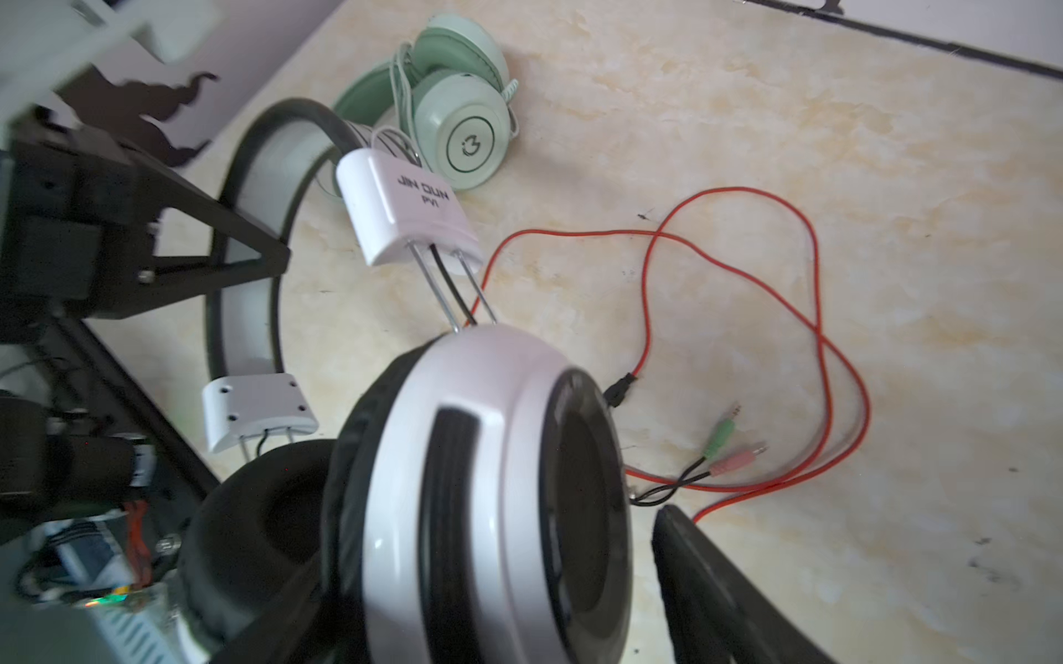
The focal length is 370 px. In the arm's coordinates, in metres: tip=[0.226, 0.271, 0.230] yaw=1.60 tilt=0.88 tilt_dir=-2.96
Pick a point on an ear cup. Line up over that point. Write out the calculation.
Ear cup: at (252, 535)
Where the gripper would land: (511, 527)
Error right in the picture ≈ -0.095 m
Error up in the picture ≈ -0.005 m
Picture right, in the arm's axes = (cos(yaw), sin(yaw)) = (cos(1.60), sin(1.60)) = (-0.029, 1.000)
Picture up, in the arm's axes = (-sin(yaw), cos(yaw)) = (-1.000, -0.029)
Move = error right × picture right + error up × picture up = -0.095 × (-0.029, 1.000) + (-0.005) × (-1.000, -0.029) = (0.008, -0.095) m
New position = tip + move = (0.226, 0.271) + (0.008, -0.095) = (0.234, 0.176) m
Distance to move = √(0.008² + (-0.095)²) = 0.095 m
Lined up to begin with (within 0.02 m)? 0.095 ≥ 0.02, so no
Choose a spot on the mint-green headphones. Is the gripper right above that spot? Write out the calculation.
Mint-green headphones: at (455, 116)
Where the gripper would land: (511, 527)
Error right in the picture ≈ -0.070 m
Error up in the picture ≈ 0.285 m
Picture right, in the arm's axes = (cos(yaw), sin(yaw)) = (cos(1.60), sin(1.60)) = (-0.029, 1.000)
Picture up, in the arm's axes = (-sin(yaw), cos(yaw)) = (-1.000, -0.029)
Move = error right × picture right + error up × picture up = -0.070 × (-0.029, 1.000) + 0.285 × (-1.000, -0.029) = (-0.283, -0.078) m
New position = tip + move = (0.226, 0.271) + (-0.283, -0.078) = (-0.057, 0.193) m
Distance to move = √((-0.283)² + (-0.078)²) = 0.294 m
Lined up (within 0.02 m)? 0.294 ≥ 0.02, so no
